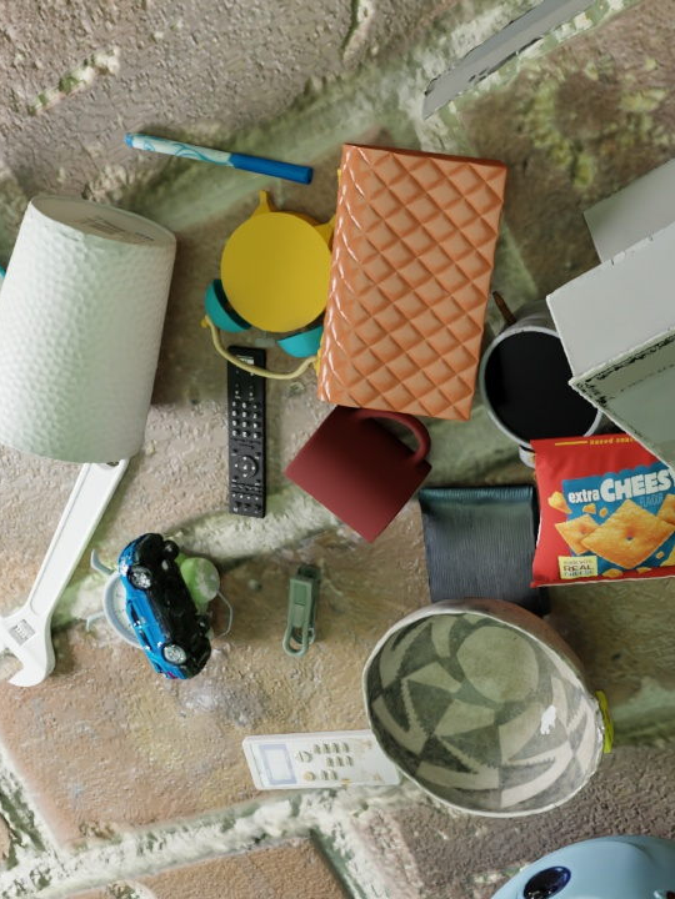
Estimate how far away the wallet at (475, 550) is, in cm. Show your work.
Opposite edges: (418, 492), (549, 612)
Actual size ≈ 13.4 cm
Size in pixels = √((549 - 418)² + (612 - 492)²) = 178 px
Focal length ≈ 1150 px
Distance = focal length × actual size / size in pixels = 1150 × 13.4 / 178 = 86.6 cm
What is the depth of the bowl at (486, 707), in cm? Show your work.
Opposite edges: (365, 707), (604, 707)
Actual size ≈ 17.8 cm
Size in pixels = 604 - 365 = 239 px
Distance = focal length × actual size / size in pixels = 1150 × 17.8 / 239 = 85.6 cm
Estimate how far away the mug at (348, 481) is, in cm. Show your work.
Opposite edges: (413, 416), (334, 515)
Actual size ≈ 9.2 cm
Size in pixels = √((413 - 334)² + (515 - 416)²) = 127 px
Distance = focal length × actual size / size in pixels = 1150 × 9.2 / 127 = 83.3 cm
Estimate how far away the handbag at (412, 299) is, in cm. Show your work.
Opposite edges: (424, 152), (393, 411)
Actual size ≈ 17.8 cm
Size in pixels = √((424 - 393)² + (411 - 152)²) = 261 px
Distance = focal length × actual size / size in pixels = 1150 × 17.8 / 261 = 78.4 cm
